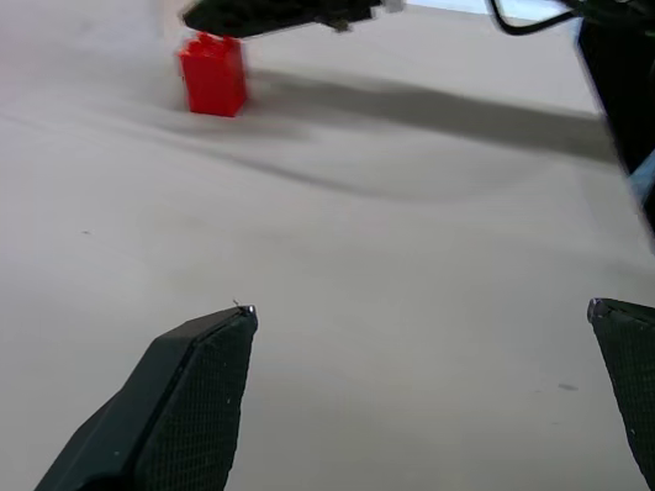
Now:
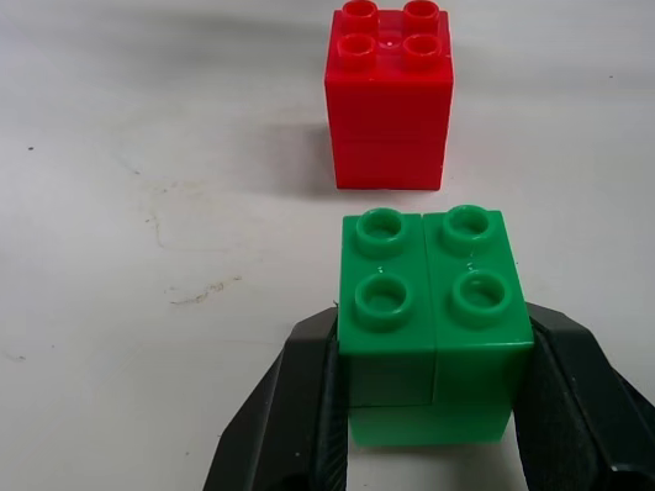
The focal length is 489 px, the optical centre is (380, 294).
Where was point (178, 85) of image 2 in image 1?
[202, 206]
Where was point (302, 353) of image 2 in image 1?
on the gripper
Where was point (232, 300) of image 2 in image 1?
hidden
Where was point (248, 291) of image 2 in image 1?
hidden
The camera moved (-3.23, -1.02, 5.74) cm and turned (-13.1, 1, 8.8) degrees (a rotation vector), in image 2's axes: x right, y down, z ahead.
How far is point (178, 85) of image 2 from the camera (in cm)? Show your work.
Same point in image 1: (202, 206)
Lens distortion: small
With the camera's turn undone = (202, 206) rotated by (13.1, -1, -8.8) degrees = (159, 115)
Parallax in y = 115 - 85 = 30 px
Pixels from centre = 115 - 294 = -179 px
Depth = (focal length · move down - pixels from centre · move ahead) / parallax = (489 · (-1.02) - (-179) · 5.74) / 30 = (-498.78 - (-1027.46)) / 30 = 528.68 / 30 = 17.6 cm
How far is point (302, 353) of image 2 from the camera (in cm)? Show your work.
Same point in image 1: it moves with the camera, so can't triangulate
Depth by eye ≈ 7.7 cm
